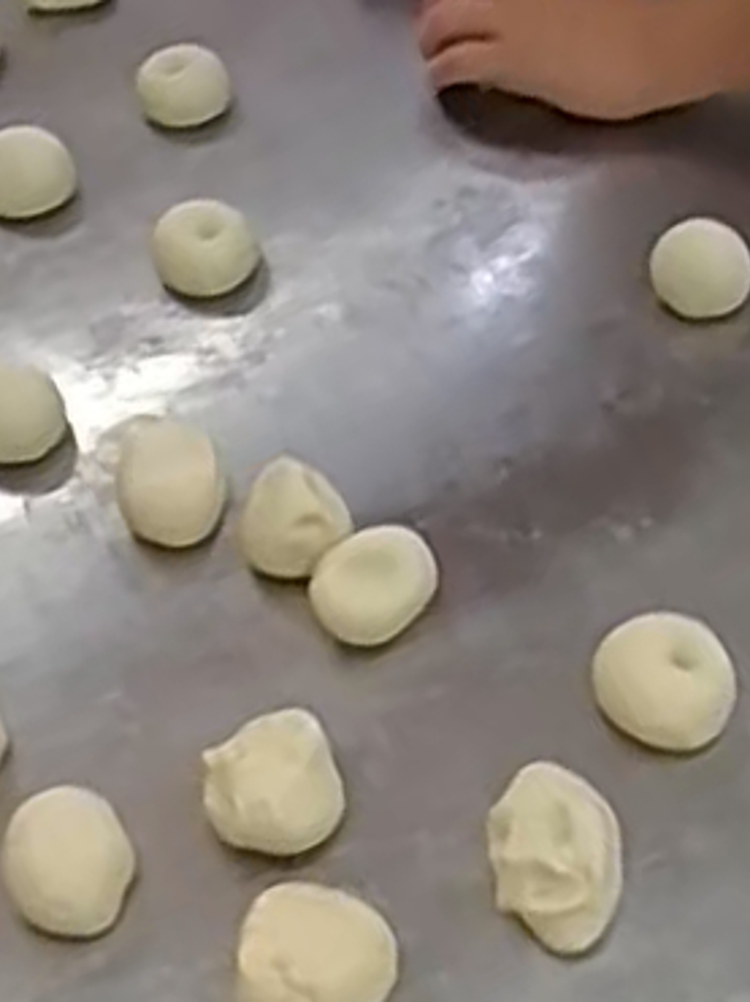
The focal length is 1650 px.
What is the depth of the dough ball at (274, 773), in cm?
58.2
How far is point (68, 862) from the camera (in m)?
0.556
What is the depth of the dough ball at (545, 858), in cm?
56.0
